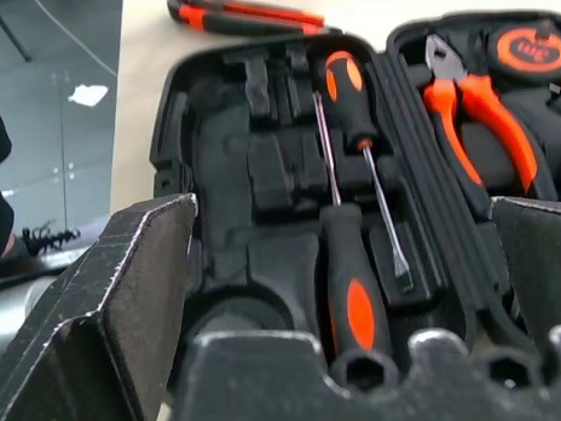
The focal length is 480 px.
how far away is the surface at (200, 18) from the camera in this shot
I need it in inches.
About 15.4 inches.

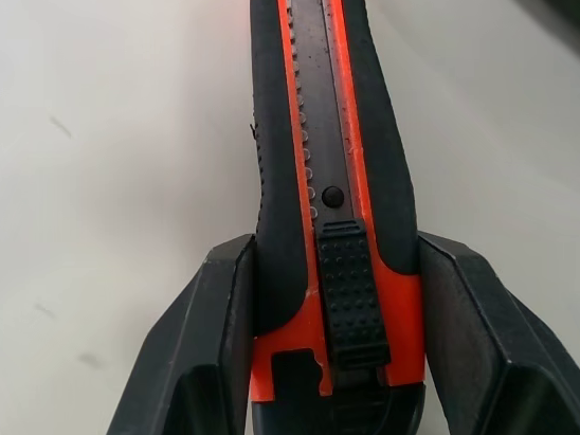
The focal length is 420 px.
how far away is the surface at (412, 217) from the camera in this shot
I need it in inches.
About 3.5 inches.

